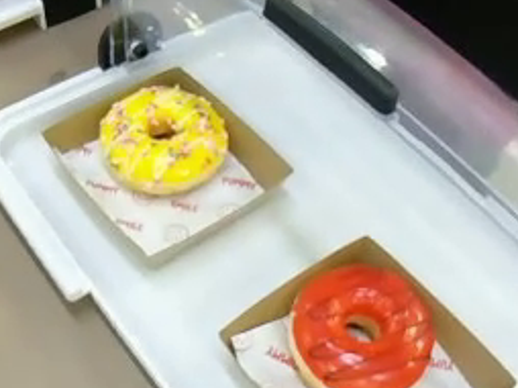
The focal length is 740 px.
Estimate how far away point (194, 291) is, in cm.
49.4
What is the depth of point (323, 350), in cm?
44.4
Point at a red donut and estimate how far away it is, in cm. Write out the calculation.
Position in the image: (359, 325)
Endpoints: (292, 336), (433, 336)
Size in the image = 433 - 292 = 141 px
True size ≈ 8.9 cm
Depth = focal length · true size / size in the image = 740 · 8.9 / 141 = 46.7 cm
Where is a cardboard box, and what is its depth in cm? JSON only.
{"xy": [474, 360], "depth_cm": 45.8}
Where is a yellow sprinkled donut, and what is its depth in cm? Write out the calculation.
Position in the image: (162, 135)
Endpoints: (100, 140), (227, 140)
Size in the image = 227 - 100 = 127 px
True size ≈ 9.3 cm
Depth = focal length · true size / size in the image = 740 · 9.3 / 127 = 54.2 cm
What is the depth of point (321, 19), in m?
0.37
